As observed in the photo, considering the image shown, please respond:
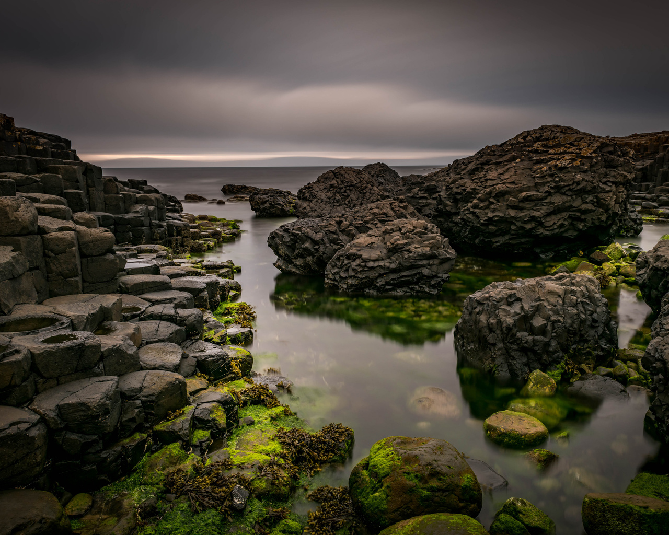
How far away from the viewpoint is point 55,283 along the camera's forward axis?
286 inches

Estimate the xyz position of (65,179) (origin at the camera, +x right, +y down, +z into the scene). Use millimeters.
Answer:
(-9567, -3127, 14250)

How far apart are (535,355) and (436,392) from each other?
6.71 feet

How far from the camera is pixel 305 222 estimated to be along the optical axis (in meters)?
15.7

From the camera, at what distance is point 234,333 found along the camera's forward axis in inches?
364

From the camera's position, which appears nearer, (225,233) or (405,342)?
(405,342)

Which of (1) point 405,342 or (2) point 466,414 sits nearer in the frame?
(2) point 466,414

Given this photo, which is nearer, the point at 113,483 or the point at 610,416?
the point at 113,483

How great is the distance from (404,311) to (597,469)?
6427 millimetres

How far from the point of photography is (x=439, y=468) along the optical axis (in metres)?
4.42

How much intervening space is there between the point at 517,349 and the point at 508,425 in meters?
1.97

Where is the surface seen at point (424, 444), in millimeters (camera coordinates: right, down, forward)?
(1077, 2125, 4820)

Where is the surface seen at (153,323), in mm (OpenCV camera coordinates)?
(-3407, 1047, 7551)

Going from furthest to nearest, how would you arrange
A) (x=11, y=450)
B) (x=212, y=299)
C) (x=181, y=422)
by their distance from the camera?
(x=212, y=299) → (x=181, y=422) → (x=11, y=450)

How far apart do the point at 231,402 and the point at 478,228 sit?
41.8 feet

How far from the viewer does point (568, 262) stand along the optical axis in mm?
14938

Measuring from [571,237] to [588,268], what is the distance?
207 cm

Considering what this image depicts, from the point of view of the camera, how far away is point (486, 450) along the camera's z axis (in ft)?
19.5

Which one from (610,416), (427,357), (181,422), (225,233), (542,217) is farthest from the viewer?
(225,233)

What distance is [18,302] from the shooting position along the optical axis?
20.1 feet

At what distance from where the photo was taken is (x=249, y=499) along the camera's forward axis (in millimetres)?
4715

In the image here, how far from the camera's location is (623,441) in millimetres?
6059

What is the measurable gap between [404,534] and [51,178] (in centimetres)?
1425
